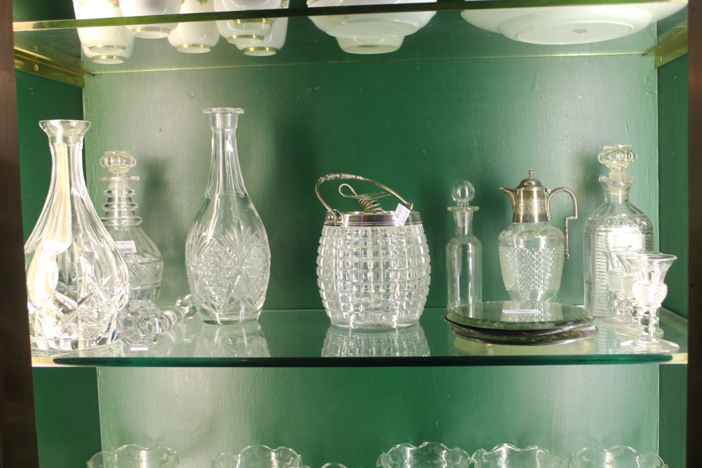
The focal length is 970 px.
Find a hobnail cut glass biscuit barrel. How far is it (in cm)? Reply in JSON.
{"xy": [372, 264], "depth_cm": 124.0}
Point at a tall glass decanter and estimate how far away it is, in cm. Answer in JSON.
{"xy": [70, 257], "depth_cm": 119.4}
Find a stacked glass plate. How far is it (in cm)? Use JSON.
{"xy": [522, 323], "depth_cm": 117.4}
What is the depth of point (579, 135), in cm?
139.5
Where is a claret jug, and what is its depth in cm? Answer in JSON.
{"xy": [533, 242], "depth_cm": 131.1}
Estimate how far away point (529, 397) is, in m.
1.436
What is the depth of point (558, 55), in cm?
138.6
